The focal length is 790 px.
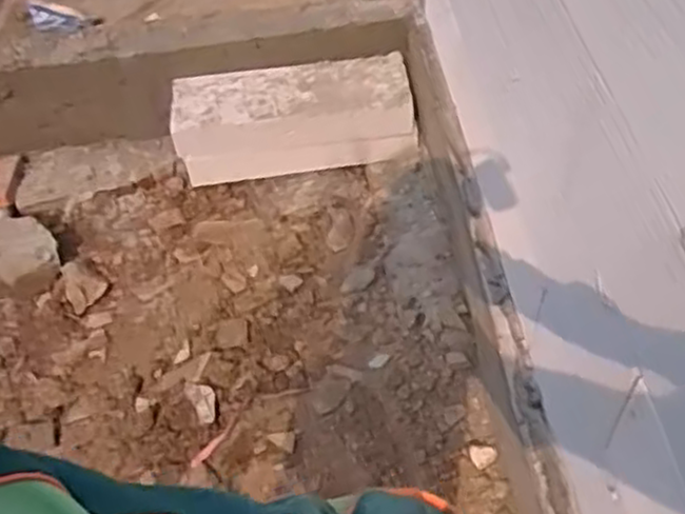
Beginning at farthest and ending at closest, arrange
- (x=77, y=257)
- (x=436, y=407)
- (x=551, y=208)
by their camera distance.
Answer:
(x=77, y=257)
(x=436, y=407)
(x=551, y=208)

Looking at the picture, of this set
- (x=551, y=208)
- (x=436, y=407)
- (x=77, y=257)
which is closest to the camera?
(x=551, y=208)

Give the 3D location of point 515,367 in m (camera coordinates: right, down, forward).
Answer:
(0.283, 0.178, 1.304)

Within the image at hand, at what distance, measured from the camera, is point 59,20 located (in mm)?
2065

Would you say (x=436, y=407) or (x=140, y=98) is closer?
(x=436, y=407)

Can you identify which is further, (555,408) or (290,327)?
(290,327)

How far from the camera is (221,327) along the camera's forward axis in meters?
1.668

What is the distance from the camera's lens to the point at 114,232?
1.828 m

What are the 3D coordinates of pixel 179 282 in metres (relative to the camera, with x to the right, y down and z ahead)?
(-0.363, 0.055, 1.768)

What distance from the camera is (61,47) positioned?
167.1 centimetres

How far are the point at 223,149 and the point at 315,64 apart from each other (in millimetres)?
312

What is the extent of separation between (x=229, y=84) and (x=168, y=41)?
0.169 m

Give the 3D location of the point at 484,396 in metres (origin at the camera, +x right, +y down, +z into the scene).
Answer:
(0.276, 0.269, 1.559)

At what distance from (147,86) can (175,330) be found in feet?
1.833

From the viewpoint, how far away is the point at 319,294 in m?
1.728

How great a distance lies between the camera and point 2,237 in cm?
173.6

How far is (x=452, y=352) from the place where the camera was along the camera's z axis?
1.620 meters

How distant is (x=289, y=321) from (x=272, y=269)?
6.02 inches

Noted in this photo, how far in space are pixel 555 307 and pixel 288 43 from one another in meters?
1.002

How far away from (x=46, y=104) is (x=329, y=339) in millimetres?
832

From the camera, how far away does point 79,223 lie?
5.961 ft

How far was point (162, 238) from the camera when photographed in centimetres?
184.1

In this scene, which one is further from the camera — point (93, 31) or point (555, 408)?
point (93, 31)
